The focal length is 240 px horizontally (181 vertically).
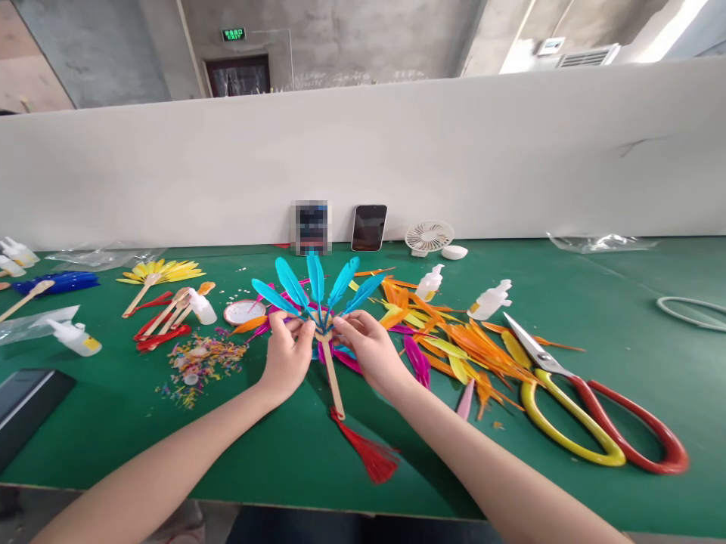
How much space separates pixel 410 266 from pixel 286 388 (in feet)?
1.496

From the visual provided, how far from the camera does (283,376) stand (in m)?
0.249

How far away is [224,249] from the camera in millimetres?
609

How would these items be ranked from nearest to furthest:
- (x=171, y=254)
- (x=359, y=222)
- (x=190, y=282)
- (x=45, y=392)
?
(x=45, y=392) → (x=190, y=282) → (x=171, y=254) → (x=359, y=222)

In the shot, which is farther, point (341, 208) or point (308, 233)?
point (341, 208)

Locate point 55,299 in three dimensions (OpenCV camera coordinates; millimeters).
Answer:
(-645, 79, 347)

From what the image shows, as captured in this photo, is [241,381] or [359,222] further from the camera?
[359,222]

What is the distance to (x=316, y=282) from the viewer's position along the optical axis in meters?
0.328

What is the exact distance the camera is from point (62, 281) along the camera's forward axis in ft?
1.268

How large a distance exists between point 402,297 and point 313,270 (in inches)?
8.52

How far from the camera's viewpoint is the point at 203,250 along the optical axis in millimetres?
590

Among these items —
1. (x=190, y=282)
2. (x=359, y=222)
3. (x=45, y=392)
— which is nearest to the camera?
(x=45, y=392)

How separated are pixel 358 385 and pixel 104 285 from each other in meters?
0.598

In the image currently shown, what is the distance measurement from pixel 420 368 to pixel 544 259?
54.3cm

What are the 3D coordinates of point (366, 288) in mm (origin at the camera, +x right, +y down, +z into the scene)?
(3, 30, 349)

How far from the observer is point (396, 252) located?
69.0cm

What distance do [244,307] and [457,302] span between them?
0.389 metres

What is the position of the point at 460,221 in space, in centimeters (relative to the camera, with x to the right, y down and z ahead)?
(24.7, -18.2, 79.2)

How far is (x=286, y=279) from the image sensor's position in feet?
1.006

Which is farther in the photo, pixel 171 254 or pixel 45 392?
pixel 171 254

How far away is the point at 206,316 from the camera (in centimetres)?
34.6

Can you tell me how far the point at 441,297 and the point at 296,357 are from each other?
34.5 cm

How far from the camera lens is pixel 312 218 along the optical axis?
0.584 m
